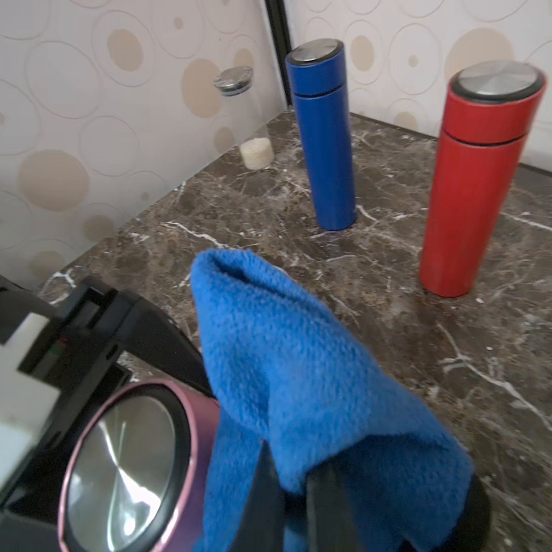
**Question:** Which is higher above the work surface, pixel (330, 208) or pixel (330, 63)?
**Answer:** Of pixel (330, 208) and pixel (330, 63), pixel (330, 63) is higher.

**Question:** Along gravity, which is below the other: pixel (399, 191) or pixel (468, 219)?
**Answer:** Of pixel (399, 191) and pixel (468, 219), pixel (399, 191) is lower.

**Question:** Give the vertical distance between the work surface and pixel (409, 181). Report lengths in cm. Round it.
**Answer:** Pixel (409, 181) is 0 centimetres above the work surface.

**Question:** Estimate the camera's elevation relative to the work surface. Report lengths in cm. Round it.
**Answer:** The camera is 34 centimetres above the work surface.

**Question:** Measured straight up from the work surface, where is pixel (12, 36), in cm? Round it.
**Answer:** Measured up from the work surface, pixel (12, 36) is at 28 centimetres.

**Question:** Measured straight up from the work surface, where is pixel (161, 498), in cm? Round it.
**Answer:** Relative to the work surface, the height of pixel (161, 498) is 23 centimetres.

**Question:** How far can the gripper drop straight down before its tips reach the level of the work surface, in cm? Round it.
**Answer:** The tool tip's height over the work surface is 24 centimetres.

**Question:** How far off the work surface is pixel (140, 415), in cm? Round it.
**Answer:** Pixel (140, 415) is 23 centimetres above the work surface.

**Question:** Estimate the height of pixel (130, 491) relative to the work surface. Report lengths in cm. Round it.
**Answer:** Measured up from the work surface, pixel (130, 491) is at 23 centimetres.

